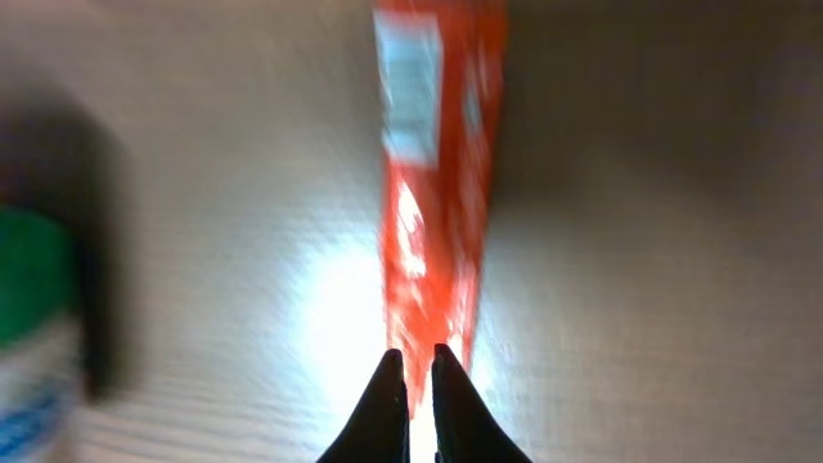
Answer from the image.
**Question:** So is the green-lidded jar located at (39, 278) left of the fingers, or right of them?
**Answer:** I'm going with left.

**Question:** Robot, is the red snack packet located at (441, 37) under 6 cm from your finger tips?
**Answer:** No.

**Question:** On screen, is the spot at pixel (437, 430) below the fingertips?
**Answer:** Yes.

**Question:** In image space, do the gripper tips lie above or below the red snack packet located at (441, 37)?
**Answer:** The gripper tips appear below the red snack packet located at (441, 37) in the photo.

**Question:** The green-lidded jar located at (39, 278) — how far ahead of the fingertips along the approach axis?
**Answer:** Roughly 1.2 in ahead of the tips.

